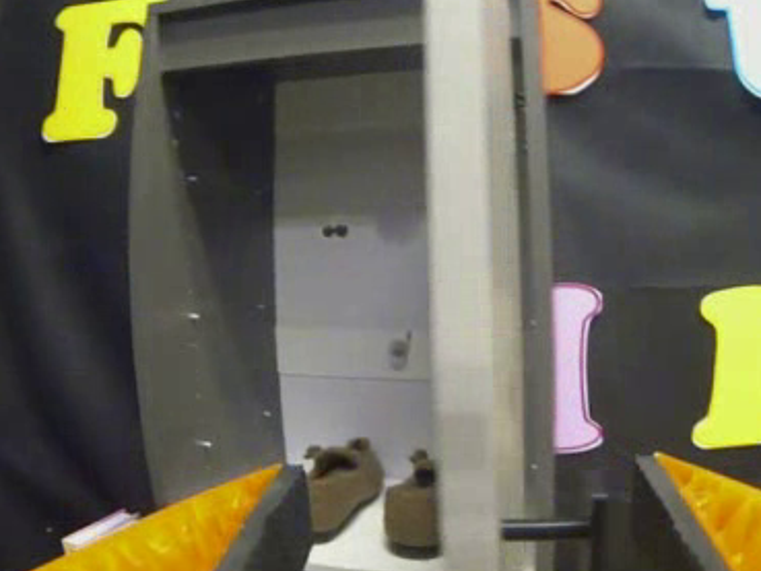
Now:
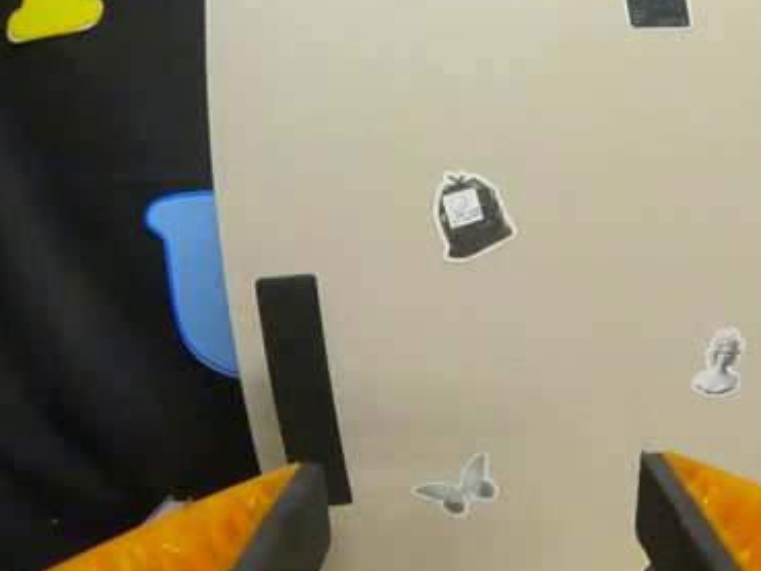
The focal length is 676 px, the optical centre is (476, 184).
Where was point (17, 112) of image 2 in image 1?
[49, 196]
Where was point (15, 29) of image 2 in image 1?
[49, 131]
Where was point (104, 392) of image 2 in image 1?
[96, 427]
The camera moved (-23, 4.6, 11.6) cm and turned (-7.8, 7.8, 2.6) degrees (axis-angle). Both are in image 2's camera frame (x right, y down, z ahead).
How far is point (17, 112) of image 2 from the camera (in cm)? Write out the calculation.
Same point in image 1: (49, 196)
Lens distortion: too large to triangulate
Depth by eye ~ 75.3 cm
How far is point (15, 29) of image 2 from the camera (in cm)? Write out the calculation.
Same point in image 1: (49, 131)
Lens distortion: too large to triangulate
Depth by eye ~ 74.6 cm
